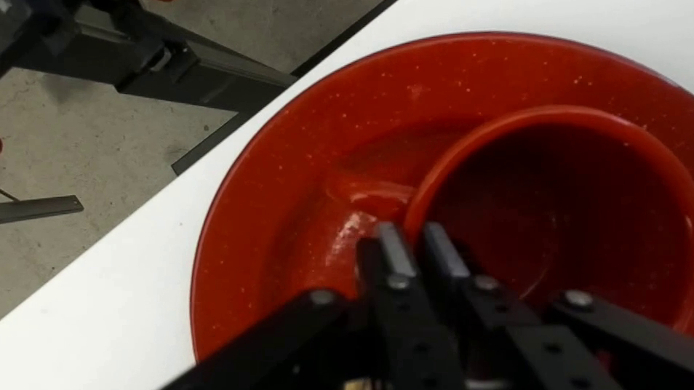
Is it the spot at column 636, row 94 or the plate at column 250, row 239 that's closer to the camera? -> The spot at column 636, row 94.
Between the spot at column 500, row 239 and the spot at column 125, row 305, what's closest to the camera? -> The spot at column 500, row 239.
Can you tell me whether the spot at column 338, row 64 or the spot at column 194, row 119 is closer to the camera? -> The spot at column 338, row 64.
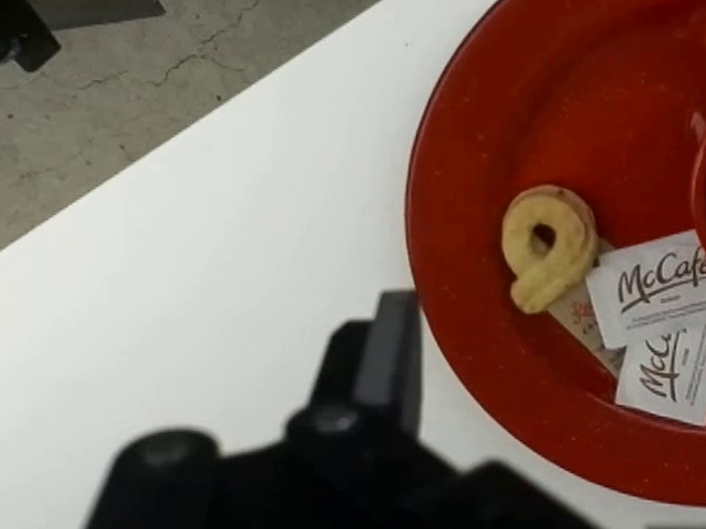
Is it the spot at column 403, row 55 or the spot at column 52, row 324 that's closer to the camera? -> The spot at column 403, row 55.
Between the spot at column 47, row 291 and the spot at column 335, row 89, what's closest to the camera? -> The spot at column 335, row 89.
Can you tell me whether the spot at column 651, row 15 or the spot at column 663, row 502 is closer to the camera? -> The spot at column 651, row 15.
